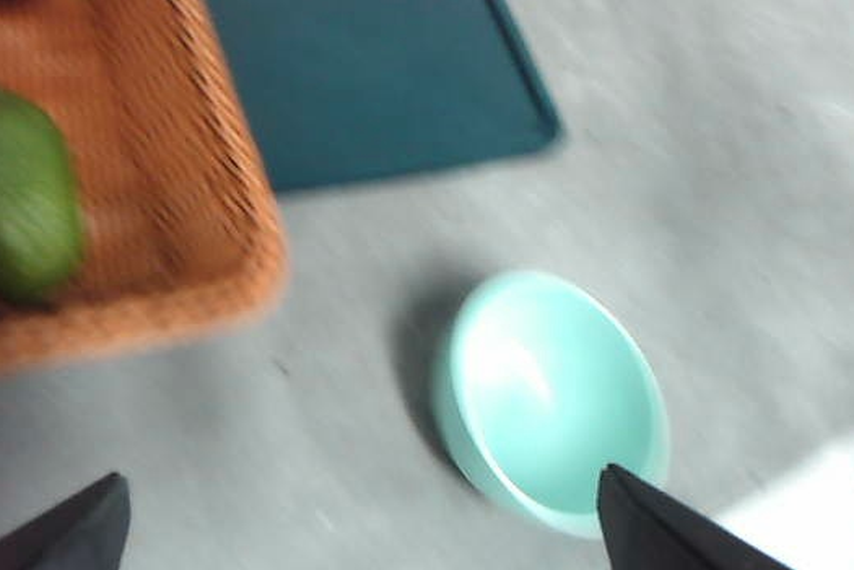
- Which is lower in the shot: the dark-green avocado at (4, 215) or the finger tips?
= the finger tips
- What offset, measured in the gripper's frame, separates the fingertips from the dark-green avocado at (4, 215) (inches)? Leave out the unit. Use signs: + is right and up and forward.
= -5.0, +0.5, +5.8
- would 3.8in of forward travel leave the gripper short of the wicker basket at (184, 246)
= yep
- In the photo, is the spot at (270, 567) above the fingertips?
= nope
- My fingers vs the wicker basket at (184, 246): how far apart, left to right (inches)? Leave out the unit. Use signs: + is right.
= -3.3
